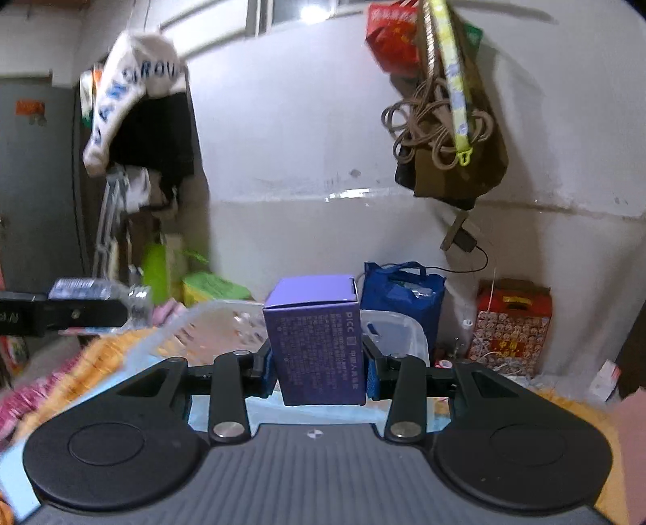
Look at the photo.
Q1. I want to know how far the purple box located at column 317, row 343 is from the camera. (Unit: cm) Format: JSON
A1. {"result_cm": 11.0}

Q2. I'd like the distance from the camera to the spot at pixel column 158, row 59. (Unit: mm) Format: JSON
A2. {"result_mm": 888}

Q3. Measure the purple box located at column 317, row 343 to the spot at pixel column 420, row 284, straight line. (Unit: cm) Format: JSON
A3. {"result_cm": 81.4}

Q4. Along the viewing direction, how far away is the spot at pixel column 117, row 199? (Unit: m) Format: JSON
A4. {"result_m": 1.390}

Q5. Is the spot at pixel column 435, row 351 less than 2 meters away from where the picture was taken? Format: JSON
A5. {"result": true}

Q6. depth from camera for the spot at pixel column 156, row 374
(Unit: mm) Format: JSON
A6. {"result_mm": 80}

